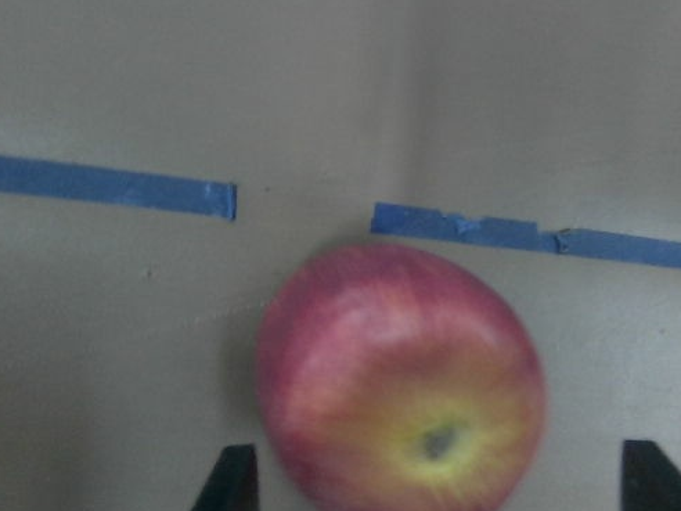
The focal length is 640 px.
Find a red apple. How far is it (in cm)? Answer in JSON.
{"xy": [402, 388], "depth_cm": 16.9}
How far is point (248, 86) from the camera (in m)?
0.191
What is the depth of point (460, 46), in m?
0.207
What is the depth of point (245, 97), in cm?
19.1
